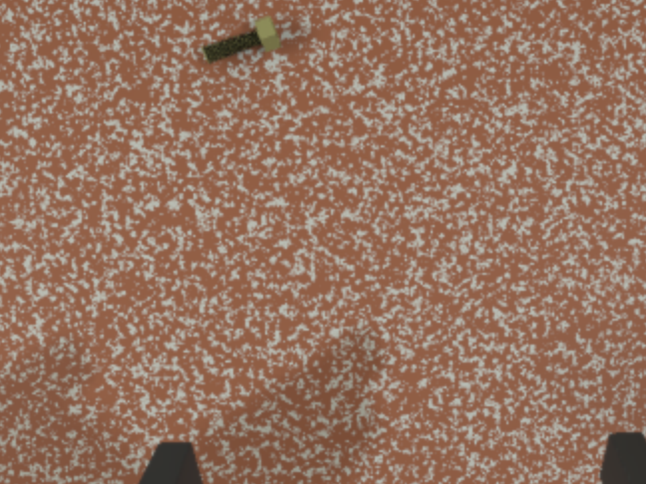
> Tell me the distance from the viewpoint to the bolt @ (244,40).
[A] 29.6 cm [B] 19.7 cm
B
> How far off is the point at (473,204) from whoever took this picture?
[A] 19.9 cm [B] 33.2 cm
A
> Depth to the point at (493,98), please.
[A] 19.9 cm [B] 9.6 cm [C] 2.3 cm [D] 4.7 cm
A
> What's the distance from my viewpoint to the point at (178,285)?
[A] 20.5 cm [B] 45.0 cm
A
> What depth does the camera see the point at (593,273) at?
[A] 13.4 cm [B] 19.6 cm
B
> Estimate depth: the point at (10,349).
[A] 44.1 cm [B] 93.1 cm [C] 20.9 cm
C
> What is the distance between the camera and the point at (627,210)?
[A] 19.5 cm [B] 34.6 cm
A
